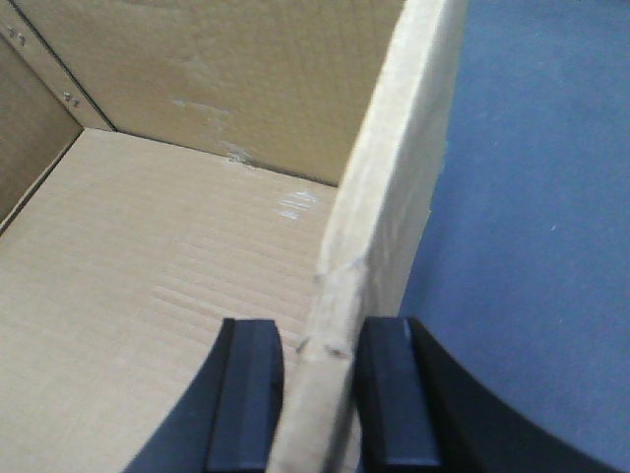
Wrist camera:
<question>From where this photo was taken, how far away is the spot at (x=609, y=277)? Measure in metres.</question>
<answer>0.470 metres or so.</answer>
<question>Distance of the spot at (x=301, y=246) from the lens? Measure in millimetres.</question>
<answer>Looks like 318 millimetres.</answer>
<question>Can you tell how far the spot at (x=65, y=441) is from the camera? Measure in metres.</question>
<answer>The spot at (x=65, y=441) sits about 0.275 metres away.</answer>
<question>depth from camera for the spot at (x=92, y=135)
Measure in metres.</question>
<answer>Roughly 0.408 metres.</answer>
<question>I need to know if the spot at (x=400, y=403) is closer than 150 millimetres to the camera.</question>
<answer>Yes</answer>
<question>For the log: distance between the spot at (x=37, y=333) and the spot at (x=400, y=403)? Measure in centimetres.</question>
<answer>Close to 30.6 centimetres.</answer>
